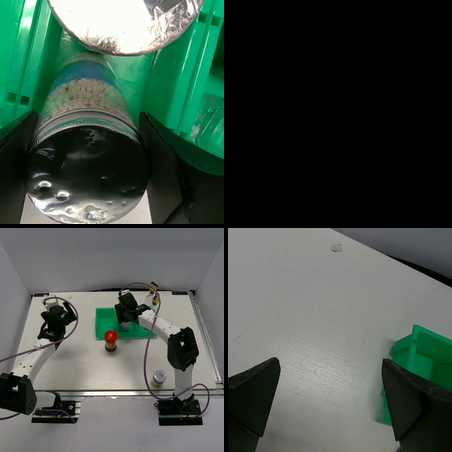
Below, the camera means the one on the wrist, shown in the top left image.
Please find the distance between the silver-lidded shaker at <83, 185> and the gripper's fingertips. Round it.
Around 6 cm
